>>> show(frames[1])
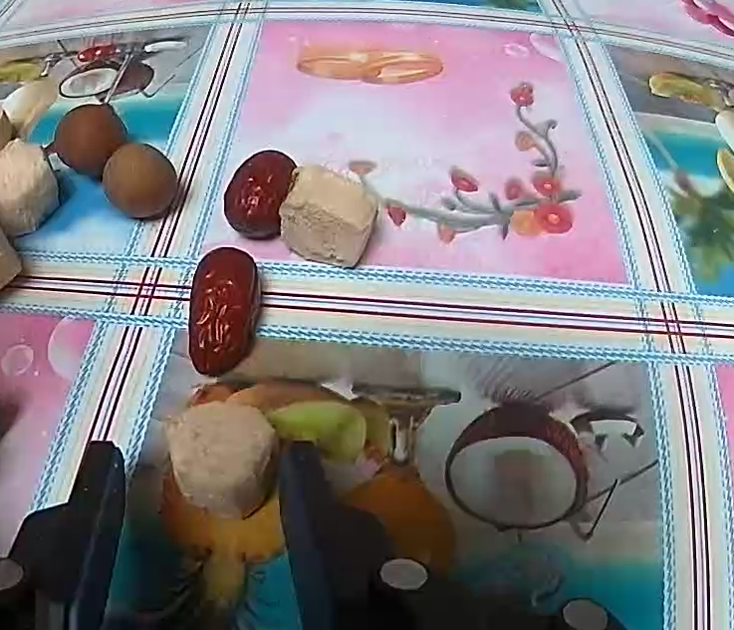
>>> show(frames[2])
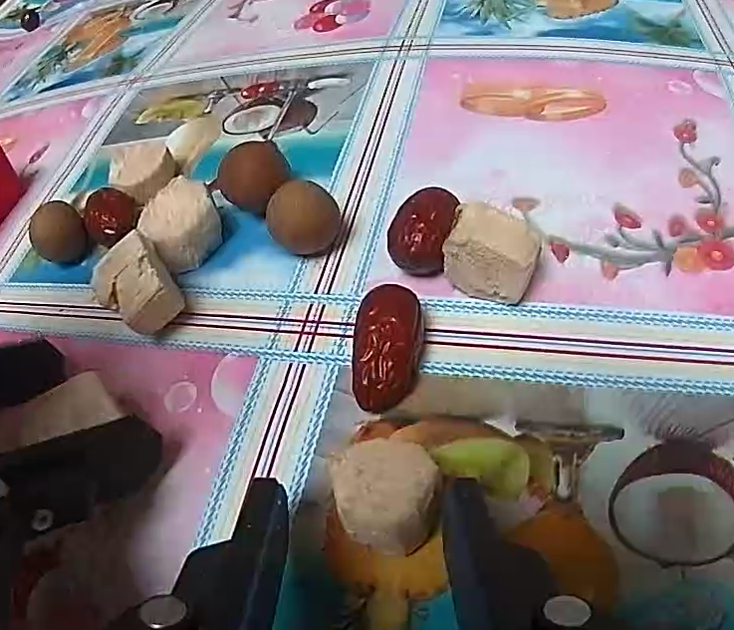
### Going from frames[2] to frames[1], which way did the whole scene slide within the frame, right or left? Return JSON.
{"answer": "left"}

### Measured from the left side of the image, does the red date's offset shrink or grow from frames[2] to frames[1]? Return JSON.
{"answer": "shrink"}

